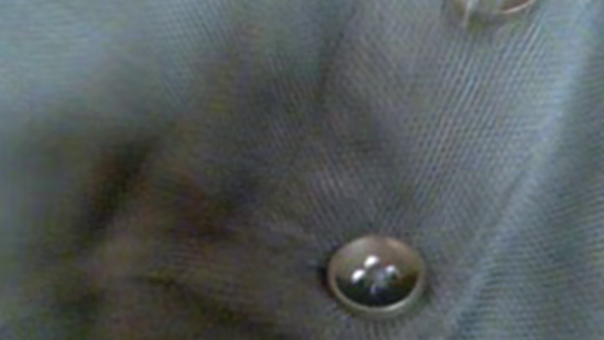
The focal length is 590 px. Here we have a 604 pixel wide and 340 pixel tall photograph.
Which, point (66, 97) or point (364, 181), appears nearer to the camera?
point (364, 181)

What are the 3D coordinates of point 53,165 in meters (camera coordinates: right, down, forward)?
(-0.051, -0.001, 0.125)

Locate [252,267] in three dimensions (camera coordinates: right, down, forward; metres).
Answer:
(-0.009, 0.017, 0.105)

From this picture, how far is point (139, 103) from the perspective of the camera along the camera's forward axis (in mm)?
124

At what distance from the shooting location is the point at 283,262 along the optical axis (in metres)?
0.10

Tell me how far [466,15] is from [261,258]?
2.36 inches

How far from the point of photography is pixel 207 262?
10.7cm

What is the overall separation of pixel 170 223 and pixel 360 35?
5.1cm

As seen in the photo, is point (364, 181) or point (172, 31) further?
point (172, 31)

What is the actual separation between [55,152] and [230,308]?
53 millimetres

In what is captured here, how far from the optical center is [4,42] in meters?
0.13

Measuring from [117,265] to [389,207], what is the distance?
5.3 cm

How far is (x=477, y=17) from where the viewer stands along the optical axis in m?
0.11

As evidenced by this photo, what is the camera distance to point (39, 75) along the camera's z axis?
130 millimetres

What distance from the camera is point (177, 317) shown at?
104 mm

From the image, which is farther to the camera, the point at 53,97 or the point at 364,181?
the point at 53,97

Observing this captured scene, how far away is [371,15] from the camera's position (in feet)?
0.38

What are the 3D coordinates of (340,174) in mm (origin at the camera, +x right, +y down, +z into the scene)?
(7, 1, 108)

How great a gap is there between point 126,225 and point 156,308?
0.02 metres

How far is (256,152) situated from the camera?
11.5 centimetres

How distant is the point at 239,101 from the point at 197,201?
0.02m
